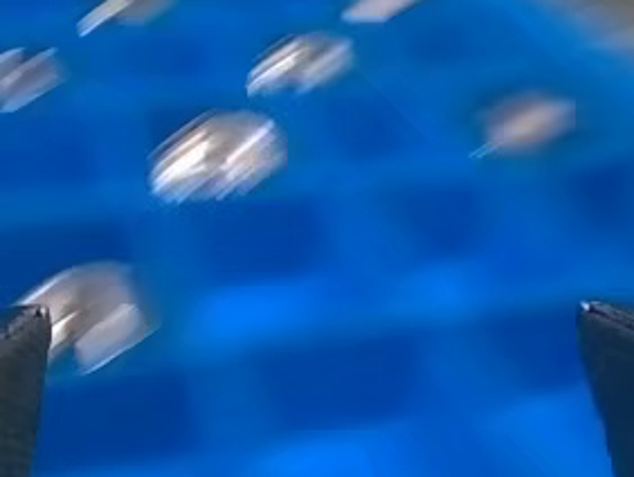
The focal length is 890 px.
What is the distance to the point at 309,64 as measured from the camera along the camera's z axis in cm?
32.0

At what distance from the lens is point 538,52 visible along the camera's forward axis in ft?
1.014

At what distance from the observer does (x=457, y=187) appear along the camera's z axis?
26.5 cm

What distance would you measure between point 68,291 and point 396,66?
0.174 m

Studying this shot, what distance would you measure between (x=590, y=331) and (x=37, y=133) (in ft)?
0.661

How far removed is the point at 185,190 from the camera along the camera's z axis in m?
0.244

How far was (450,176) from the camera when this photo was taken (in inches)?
10.49

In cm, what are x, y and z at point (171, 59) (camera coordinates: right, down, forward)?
(-5.3, -6.5, 31.8)

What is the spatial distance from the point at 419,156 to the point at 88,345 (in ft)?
0.423

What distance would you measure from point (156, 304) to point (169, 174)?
0.055 m

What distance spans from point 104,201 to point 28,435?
140 millimetres

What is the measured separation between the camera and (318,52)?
1.072ft

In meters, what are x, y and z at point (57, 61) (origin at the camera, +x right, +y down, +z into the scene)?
(-0.091, -0.062, 0.302)

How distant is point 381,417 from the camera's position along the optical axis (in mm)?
214

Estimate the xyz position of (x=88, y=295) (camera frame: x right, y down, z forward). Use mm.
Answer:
(-55, 14, 208)

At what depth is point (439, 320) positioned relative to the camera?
0.212 meters

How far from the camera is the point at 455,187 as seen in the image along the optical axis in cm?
26.5
